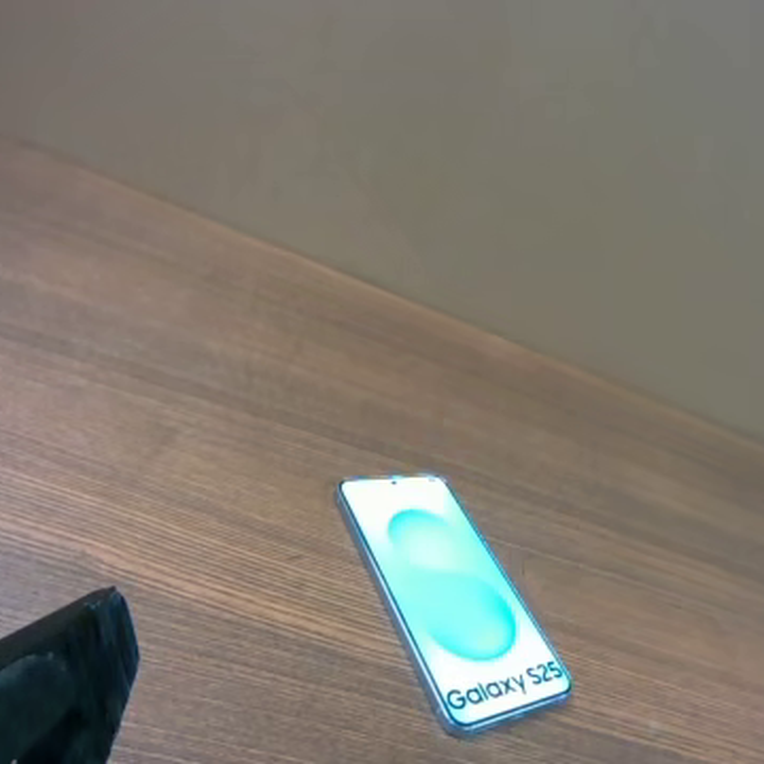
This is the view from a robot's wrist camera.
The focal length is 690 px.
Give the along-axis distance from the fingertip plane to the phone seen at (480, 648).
16.2 cm
